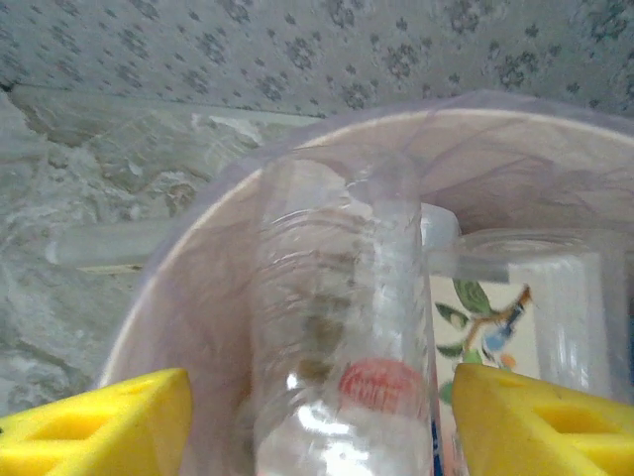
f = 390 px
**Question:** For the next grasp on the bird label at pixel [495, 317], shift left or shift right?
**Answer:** Right.

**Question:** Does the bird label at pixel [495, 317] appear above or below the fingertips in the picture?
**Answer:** Above.

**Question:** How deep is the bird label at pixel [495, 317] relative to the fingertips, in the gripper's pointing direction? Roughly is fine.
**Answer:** 3 centimetres.

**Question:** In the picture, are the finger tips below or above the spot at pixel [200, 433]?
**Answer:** Above.

